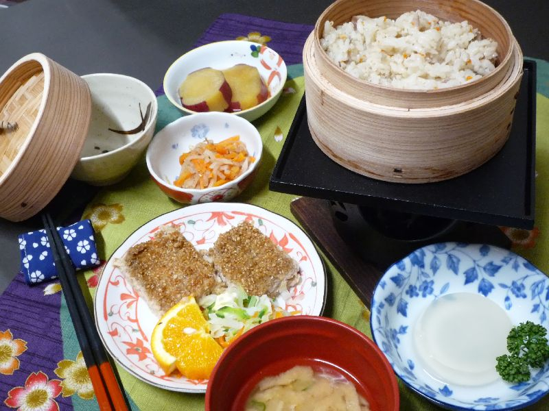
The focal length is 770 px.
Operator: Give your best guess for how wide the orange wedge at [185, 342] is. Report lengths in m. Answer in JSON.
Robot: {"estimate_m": 0.046}
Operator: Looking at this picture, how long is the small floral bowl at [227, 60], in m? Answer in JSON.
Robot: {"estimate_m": 0.131}
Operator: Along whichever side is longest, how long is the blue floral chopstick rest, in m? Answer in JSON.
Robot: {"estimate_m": 0.068}
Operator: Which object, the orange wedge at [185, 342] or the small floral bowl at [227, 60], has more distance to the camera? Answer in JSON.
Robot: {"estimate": "small floral bowl"}
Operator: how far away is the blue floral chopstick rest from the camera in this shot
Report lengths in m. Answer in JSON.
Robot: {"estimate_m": 0.682}
